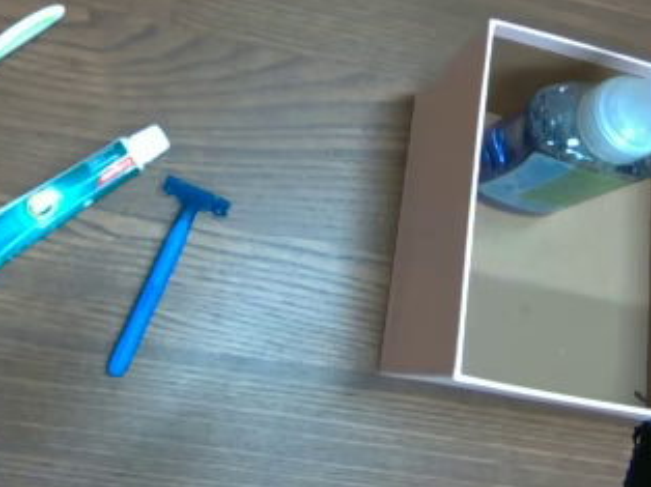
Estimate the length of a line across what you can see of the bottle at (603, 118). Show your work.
Actual size ≈ 6.0 cm
Endpoints: (580, 83), (643, 178)
Size in pixels = sqrt((643 - 580)^2 + (178 - 83)^2) = 114 px
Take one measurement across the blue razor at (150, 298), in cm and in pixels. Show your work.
Actual size ≈ 11.2 cm
Endpoints: (117, 375), (199, 190)
Size in pixels = sqrt((199 - 117)^2 + (375 - 190)^2) = 202 px
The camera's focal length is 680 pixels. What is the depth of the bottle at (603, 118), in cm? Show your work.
Depth = focal length * actual size / size in pixels = 680 * 6.0 / 114 = 35.8 cm
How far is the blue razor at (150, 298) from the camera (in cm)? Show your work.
Depth = focal length * actual size / size in pixels = 680 * 11.2 / 202 = 37.7 cm
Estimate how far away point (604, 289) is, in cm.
44.6
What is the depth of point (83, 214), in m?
0.38
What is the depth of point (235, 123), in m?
0.42
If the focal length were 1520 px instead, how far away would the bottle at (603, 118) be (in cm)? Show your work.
Depth = focal length * actual size / size in pixels = 1520 * 6.0 / 114 = 80.0 cm
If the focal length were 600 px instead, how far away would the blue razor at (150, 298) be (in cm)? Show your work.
Depth = focal length * actual size / size in pixels = 600 * 11.2 / 202 = 33.3 cm
